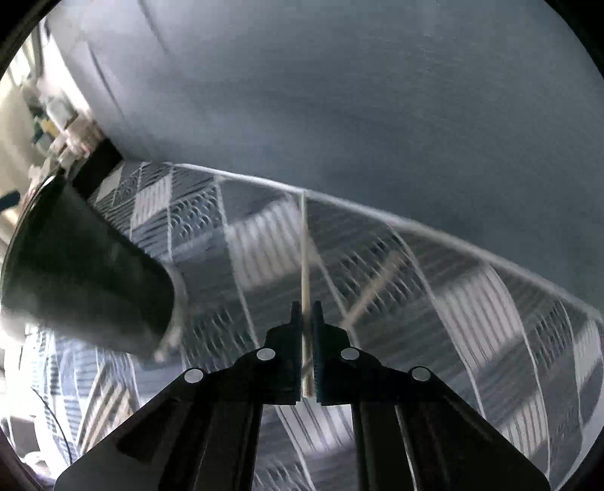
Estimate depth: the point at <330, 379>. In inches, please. 2.7 in.
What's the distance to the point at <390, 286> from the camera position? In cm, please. 18.1 cm.
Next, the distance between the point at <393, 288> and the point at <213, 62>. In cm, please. 22.5 cm.
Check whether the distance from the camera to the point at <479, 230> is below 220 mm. Yes.
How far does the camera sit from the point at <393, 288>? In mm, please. 179 mm.
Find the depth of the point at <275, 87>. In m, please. 0.122 m.
